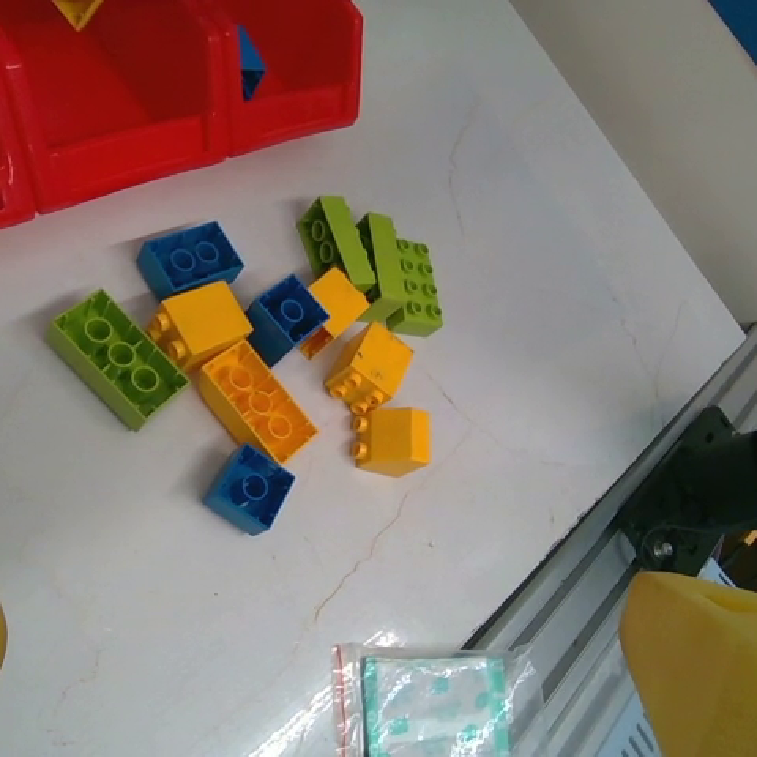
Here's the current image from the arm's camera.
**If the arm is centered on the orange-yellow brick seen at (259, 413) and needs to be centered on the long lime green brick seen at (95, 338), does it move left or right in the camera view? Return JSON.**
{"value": "left"}

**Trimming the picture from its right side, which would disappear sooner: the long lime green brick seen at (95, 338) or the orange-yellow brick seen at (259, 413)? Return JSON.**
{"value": "the orange-yellow brick"}

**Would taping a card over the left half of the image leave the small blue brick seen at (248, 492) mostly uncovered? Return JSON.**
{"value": "no"}

